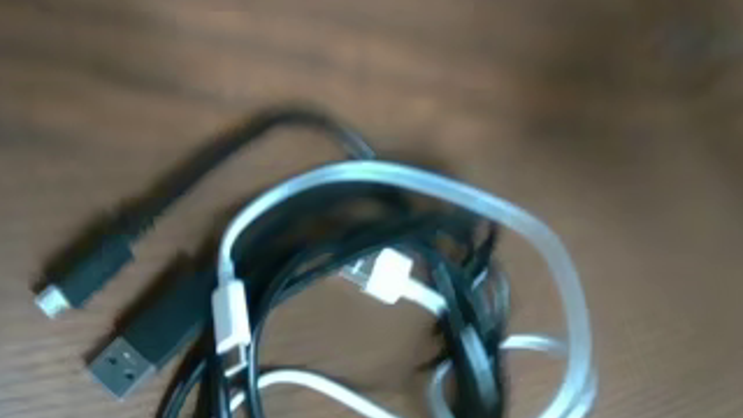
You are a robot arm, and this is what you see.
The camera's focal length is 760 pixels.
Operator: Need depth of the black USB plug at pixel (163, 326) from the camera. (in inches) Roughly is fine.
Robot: Maybe 8 in.
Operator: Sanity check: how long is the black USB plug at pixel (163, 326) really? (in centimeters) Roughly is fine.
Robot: Estimated 4 cm.
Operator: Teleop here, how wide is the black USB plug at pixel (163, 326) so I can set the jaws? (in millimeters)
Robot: Around 16 mm across.
